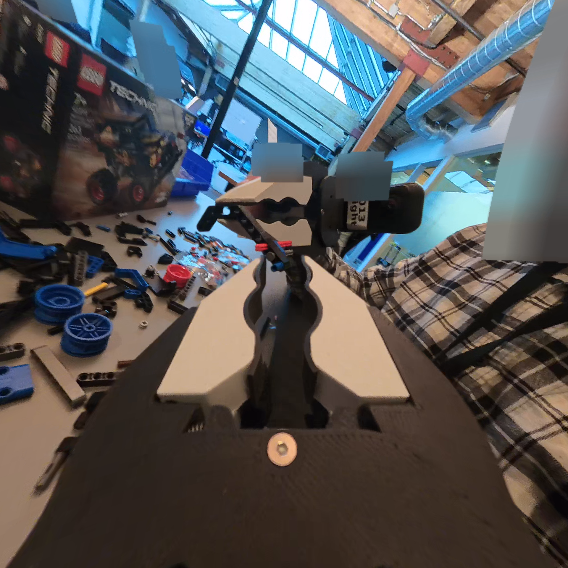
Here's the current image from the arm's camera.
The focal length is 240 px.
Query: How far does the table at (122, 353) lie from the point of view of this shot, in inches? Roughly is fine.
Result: 8 in.
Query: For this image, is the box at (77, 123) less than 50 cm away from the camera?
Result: Yes.
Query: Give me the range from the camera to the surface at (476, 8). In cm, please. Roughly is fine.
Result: 267 cm.
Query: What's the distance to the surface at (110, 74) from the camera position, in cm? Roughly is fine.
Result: 26 cm.
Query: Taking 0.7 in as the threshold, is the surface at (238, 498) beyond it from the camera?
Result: Yes.
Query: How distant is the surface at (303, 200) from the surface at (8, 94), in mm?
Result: 309 mm.
